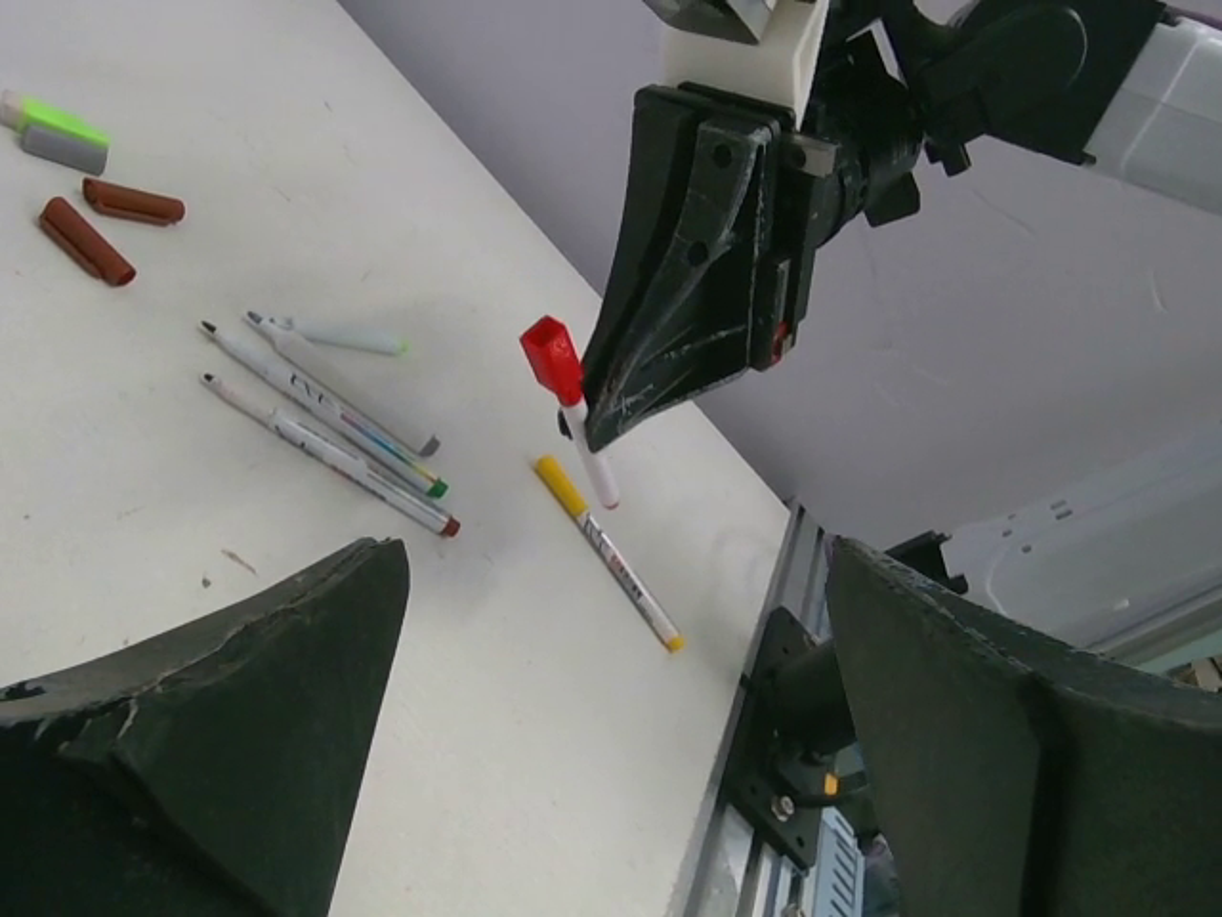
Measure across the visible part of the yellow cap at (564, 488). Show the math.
Physical size: about 4.2 cm
Endpoints: (541, 459), (583, 513)
Size in the image = sqrt((583 - 541)^2 + (513 - 459)^2) = 68 px
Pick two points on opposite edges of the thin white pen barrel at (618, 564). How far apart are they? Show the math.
Physical size: about 9.2 cm
Endpoints: (583, 516), (673, 641)
Size in the image = sqrt((673 - 583)^2 + (641 - 516)^2) = 154 px
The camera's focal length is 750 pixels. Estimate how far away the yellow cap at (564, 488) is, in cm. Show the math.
Depth = focal length * physical size / size in the image = 750 * 4.2 / 68 = 46.3 cm
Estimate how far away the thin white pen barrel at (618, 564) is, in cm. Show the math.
Depth = focal length * physical size / size in the image = 750 * 9.2 / 154 = 44.8 cm
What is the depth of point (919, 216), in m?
0.635
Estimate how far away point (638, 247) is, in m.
0.274
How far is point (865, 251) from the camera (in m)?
0.659
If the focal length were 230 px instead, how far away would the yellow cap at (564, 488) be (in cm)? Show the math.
Depth = focal length * physical size / size in the image = 230 * 4.2 / 68 = 14.2 cm
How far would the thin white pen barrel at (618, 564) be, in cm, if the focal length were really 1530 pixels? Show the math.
Depth = focal length * physical size / size in the image = 1530 * 9.2 / 154 = 91.4 cm
